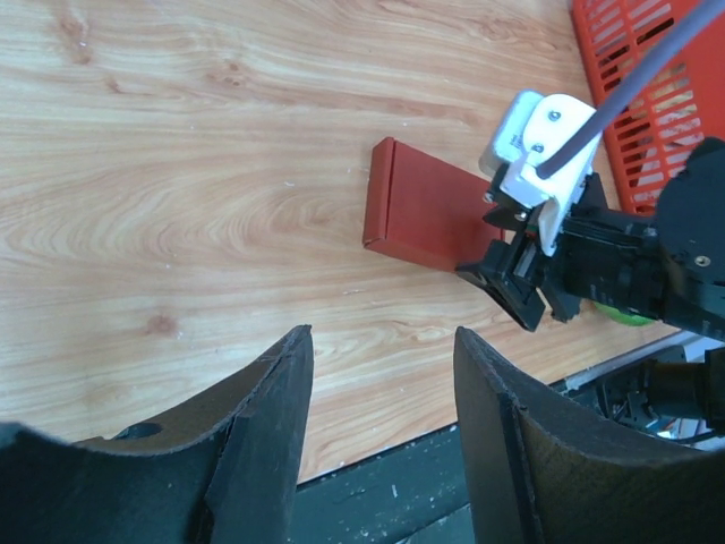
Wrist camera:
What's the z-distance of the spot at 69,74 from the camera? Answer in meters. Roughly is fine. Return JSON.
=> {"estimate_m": 0.28}
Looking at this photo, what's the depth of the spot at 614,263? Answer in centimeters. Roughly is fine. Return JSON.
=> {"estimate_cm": 26}
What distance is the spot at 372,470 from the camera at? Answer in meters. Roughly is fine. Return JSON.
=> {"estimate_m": 0.34}
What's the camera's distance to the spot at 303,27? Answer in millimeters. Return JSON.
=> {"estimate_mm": 369}
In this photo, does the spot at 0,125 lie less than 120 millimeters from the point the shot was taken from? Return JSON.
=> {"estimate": false}
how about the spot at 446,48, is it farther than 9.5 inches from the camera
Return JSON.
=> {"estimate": true}
